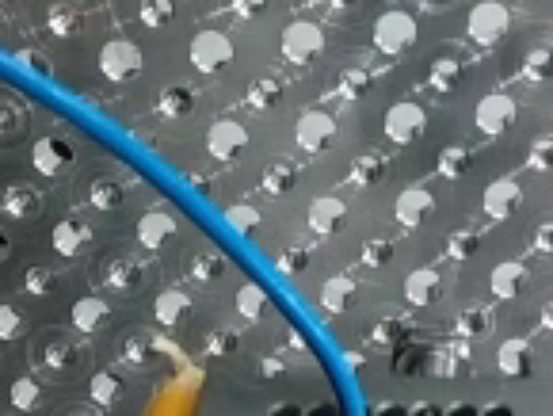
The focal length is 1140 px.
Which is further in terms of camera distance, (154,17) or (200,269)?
(200,269)

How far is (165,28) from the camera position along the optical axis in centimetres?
25.2

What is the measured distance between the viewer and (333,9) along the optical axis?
0.245 m

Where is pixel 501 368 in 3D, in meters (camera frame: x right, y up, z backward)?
(0.054, -0.039, -0.271)

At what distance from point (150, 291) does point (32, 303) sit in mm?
29

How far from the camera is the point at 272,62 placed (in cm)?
25.1

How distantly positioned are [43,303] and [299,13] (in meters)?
0.094

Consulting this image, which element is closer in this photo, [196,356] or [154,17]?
[154,17]

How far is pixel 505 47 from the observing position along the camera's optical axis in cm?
24.3

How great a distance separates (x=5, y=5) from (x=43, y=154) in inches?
1.33

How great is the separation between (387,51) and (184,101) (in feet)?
0.152

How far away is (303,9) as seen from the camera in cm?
24.6

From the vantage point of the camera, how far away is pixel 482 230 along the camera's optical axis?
0.259 m

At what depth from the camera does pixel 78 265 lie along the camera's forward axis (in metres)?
0.275

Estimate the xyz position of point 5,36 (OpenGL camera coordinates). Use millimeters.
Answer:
(-58, 37, -257)

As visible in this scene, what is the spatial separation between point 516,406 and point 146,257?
0.507 ft

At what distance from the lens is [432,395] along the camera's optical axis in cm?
13.3

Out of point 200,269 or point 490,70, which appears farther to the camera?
point 200,269

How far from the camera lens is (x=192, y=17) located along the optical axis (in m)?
0.250

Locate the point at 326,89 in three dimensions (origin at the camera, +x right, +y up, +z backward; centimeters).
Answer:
(1.1, 2.6, -25.2)
